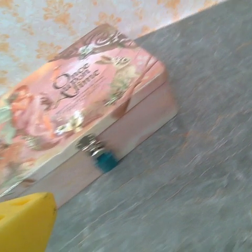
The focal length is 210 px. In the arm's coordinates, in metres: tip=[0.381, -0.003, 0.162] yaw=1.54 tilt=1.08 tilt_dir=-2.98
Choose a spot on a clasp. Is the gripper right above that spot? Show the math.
Clasp: at (89, 143)
Where the gripper would land: (201, 234)
Gap right in the picture ≈ -0.100 m
Gap up in the picture ≈ 0.085 m
Picture right, in the arm's axes = (cos(yaw), sin(yaw)) = (cos(1.54), sin(1.54)) = (0.031, 1.000)
Picture up, in the arm's axes = (-sin(yaw), cos(yaw)) = (-1.000, 0.031)
Move = gap right × picture right + gap up × picture up = -0.100 × (0.031, 1.000) + 0.085 × (-1.000, 0.031) = (-0.088, -0.097) m
Goal = tip + move = (0.381, -0.003) + (-0.088, -0.097) = (0.293, -0.100) m
Length of the move = √((-0.088)² + (-0.097)²) = 0.131 m
Lined up (within 0.02 m)? 0.131 ≥ 0.02, so no
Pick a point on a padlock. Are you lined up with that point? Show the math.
Padlock: at (106, 160)
Where the gripper would land: (201, 234)
Gap right in the picture ≈ -0.099 m
Gap up in the picture ≈ 0.080 m
Picture right, in the arm's axes = (cos(yaw), sin(yaw)) = (cos(1.54), sin(1.54)) = (0.031, 1.000)
Picture up, in the arm's axes = (-sin(yaw), cos(yaw)) = (-1.000, 0.031)
Move = gap right × picture right + gap up × picture up = -0.099 × (0.031, 1.000) + 0.080 × (-1.000, 0.031) = (-0.083, -0.097) m
Goal = tip + move = (0.381, -0.003) + (-0.083, -0.097) = (0.298, -0.100) m
Length of the move = √((-0.083)² + (-0.097)²) = 0.128 m
Lined up (within 0.02 m)? 0.128 ≥ 0.02, so no
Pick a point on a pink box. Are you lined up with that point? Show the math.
Pink box: at (77, 115)
Where the gripper would land: (201, 234)
Gap right in the picture ≈ -0.112 m
Gap up in the picture ≈ 0.115 m
Picture right, in the arm's axes = (cos(yaw), sin(yaw)) = (cos(1.54), sin(1.54)) = (0.031, 1.000)
Picture up, in the arm's axes = (-sin(yaw), cos(yaw)) = (-1.000, 0.031)
Move = gap right × picture right + gap up × picture up = -0.112 × (0.031, 1.000) + 0.115 × (-1.000, 0.031) = (-0.118, -0.108) m
Goal = tip + move = (0.381, -0.003) + (-0.118, -0.108) = (0.263, -0.111) m
Length of the move = √((-0.118)² + (-0.108)²) = 0.160 m
Lined up (within 0.02 m)? 0.160 ≥ 0.02, so no
